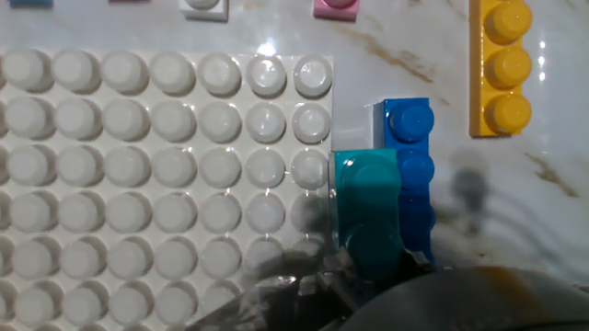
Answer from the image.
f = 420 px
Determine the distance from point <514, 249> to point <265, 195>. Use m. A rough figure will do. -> roughly 0.21 m
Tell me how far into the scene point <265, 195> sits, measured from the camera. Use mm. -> roughly 295 mm
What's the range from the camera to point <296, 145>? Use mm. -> roughly 298 mm
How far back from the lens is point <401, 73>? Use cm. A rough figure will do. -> roughly 32 cm
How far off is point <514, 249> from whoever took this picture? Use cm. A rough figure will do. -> roughly 34 cm
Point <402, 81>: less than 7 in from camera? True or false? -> false
